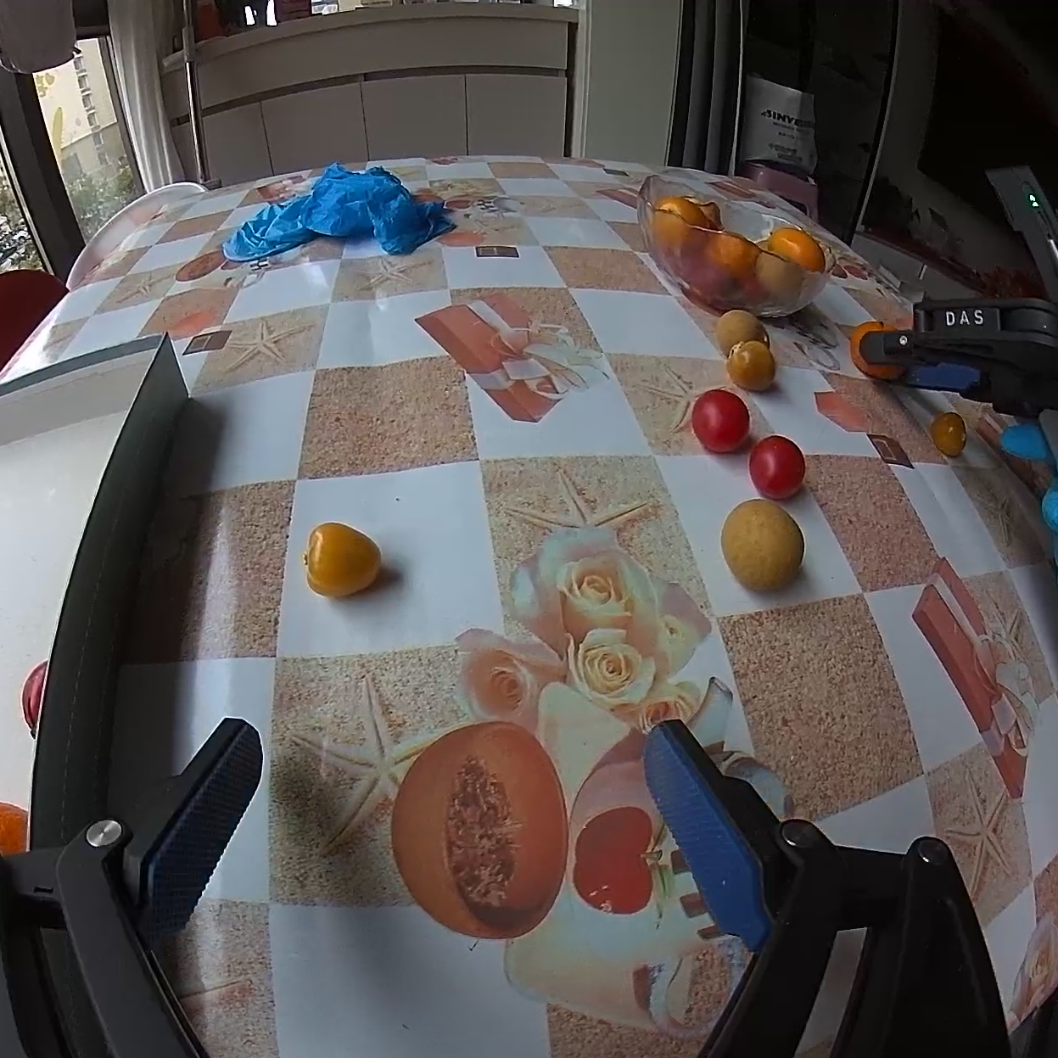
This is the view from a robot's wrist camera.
Q: From the point of view of a person staring straight into this camera, is the red fruit seen at (x=774, y=461) toward their right or left? Return JSON.
A: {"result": "left"}
Q: Rotating the image by a full turn, which half holds the small yellow fruit seen at (x=340, y=556), left or right? Return JSON.
A: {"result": "left"}
Q: To widen the gap between the small yellow fruit seen at (x=340, y=556) and the red fruit seen at (x=774, y=461) by moving only the small yellow fruit seen at (x=340, y=556), should it be shoved right or left in the image? Return JSON.
A: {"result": "left"}
